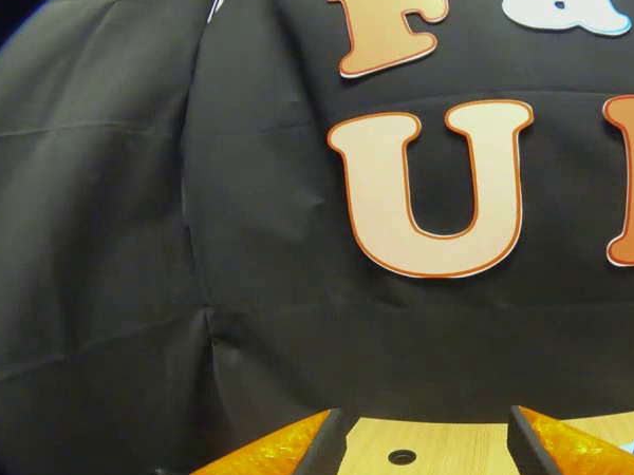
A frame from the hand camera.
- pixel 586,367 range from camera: 38.9 cm
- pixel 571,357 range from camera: 40.6 cm
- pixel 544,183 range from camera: 40.5 cm
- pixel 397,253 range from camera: 54.1 cm
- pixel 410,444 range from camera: 57.7 cm
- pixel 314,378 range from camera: 62.7 cm
